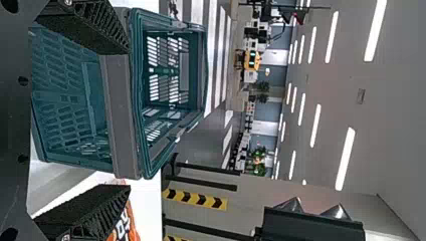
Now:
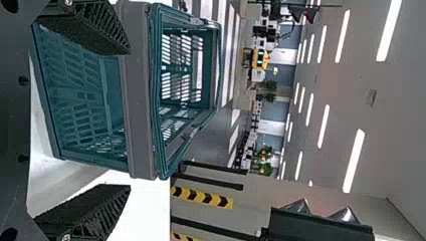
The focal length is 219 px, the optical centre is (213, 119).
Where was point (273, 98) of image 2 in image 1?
[266, 99]
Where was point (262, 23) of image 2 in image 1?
[253, 25]
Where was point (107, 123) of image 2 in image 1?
[90, 124]
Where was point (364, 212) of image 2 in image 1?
[356, 209]
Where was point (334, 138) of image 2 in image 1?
[325, 137]
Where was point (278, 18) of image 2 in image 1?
[269, 20]
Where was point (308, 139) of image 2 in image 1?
[301, 138]
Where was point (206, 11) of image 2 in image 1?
[197, 13]
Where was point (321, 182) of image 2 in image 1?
[314, 181]
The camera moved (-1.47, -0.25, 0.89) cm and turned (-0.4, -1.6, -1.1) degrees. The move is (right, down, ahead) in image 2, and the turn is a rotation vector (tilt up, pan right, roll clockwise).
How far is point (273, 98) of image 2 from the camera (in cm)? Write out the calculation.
In image 1: (266, 99)
Lens distortion: small
With the camera's turn undone = (266, 99) rotated by (0.4, 1.6, 1.1) degrees = (273, 98)
Disparity in x = 273 − 273 = 0 px, too small to triangulate
Depth ≈ 1233.3 cm
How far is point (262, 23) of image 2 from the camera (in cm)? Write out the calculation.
In image 1: (253, 25)
Lens distortion: small
With the camera's turn undone = (253, 25) rotated by (0.4, 1.6, 1.1) degrees = (261, 23)
Disparity in x = 261 − 262 = -1 px, too small to triangulate
Depth ≈ 820.6 cm
